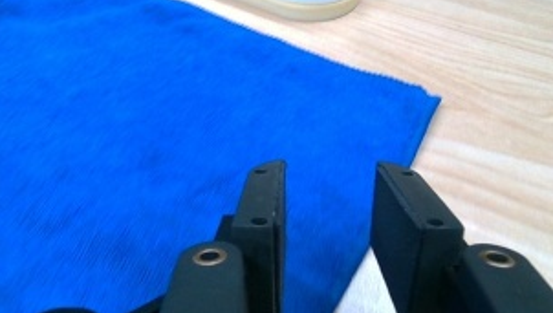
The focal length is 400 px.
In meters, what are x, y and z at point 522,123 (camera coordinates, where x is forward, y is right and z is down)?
(0.182, 0.116, -0.016)

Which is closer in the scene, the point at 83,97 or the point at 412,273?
the point at 412,273

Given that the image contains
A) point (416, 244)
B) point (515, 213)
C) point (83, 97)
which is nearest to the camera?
point (416, 244)

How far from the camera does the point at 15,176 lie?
16.4 centimetres

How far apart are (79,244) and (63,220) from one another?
14 millimetres

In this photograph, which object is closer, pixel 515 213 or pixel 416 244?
pixel 416 244

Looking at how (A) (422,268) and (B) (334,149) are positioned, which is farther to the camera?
(B) (334,149)

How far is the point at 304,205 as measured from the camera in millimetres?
151

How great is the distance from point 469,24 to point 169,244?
0.21 metres

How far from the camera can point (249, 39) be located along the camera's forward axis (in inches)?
8.84

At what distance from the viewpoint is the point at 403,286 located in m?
0.08

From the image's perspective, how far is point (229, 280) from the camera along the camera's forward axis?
6.4 cm

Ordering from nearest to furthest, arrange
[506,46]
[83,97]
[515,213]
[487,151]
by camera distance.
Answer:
1. [515,213]
2. [487,151]
3. [83,97]
4. [506,46]

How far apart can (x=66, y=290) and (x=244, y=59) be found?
0.14 m

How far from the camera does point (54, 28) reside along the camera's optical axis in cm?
23.7

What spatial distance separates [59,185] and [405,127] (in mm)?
147

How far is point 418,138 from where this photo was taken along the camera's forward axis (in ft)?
0.57

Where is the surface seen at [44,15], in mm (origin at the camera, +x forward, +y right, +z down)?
(247, -136, -83)

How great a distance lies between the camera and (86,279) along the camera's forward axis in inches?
5.30

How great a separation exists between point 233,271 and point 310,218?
0.08 meters

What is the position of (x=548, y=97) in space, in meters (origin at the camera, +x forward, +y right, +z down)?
(0.193, 0.136, -0.029)

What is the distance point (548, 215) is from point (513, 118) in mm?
55

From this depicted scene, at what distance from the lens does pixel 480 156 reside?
169 millimetres
